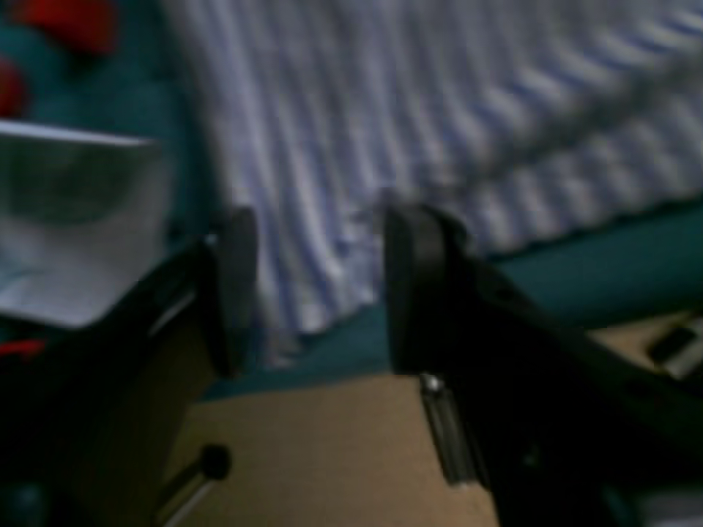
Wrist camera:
Of the point at [553, 146] and the point at [258, 454], the one nearer the lens is the point at [553, 146].
Of the point at [201, 91] and the point at [585, 203], the one nearer the lens is the point at [585, 203].
From the viewpoint of this photo, the point at [430, 61] is 19.9 centimetres away.
Seen from the camera, the point at [143, 170] lies at a depth of 21.2 centimetres.
